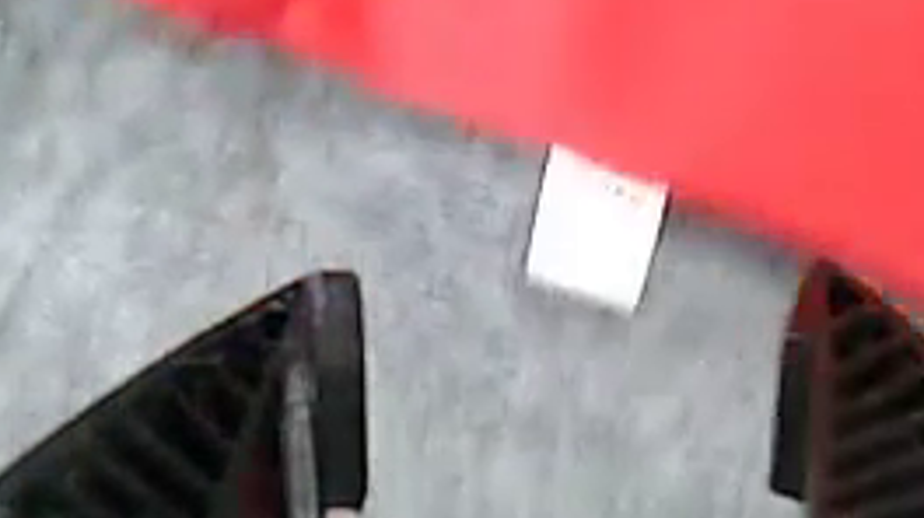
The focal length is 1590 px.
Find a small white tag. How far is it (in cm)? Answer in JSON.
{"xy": [596, 222], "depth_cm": 20.9}
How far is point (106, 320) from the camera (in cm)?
20.8
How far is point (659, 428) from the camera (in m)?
0.21
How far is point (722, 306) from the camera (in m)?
0.21
